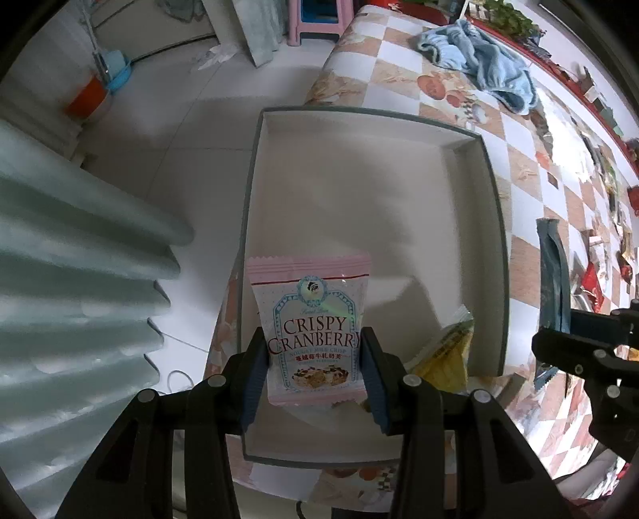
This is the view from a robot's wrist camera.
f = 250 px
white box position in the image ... <360, 192>
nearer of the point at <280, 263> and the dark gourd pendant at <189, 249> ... Dark gourd pendant not found
